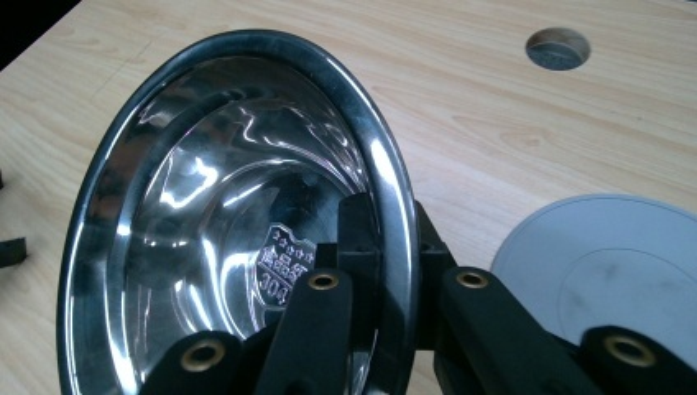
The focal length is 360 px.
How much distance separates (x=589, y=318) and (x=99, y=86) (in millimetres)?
477

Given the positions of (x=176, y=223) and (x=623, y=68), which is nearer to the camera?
(x=176, y=223)

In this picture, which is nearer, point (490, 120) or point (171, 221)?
point (171, 221)

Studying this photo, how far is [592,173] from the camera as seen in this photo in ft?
0.813

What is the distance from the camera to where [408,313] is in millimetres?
69

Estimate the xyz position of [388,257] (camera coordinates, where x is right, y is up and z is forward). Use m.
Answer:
(0.008, -0.012, 0.072)

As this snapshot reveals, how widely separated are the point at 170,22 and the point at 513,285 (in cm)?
43.7

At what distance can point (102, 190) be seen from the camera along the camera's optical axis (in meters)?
0.119

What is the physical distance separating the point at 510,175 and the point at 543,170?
2.3 centimetres

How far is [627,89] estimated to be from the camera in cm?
27.1

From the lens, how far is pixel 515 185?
0.254m

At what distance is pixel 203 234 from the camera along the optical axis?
0.464 feet

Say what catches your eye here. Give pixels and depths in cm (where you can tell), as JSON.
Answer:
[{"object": "stamped label", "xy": [283, 264]}, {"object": "flat grey disc", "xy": [607, 264], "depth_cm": 21.7}, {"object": "bowl", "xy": [222, 204], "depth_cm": 14.2}]

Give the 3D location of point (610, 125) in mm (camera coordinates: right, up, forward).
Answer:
(193, 52, 261)

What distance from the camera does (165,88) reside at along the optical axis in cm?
11.2

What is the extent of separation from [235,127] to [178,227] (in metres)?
0.045

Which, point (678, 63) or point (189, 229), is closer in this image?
point (189, 229)

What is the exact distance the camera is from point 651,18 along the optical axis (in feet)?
0.968
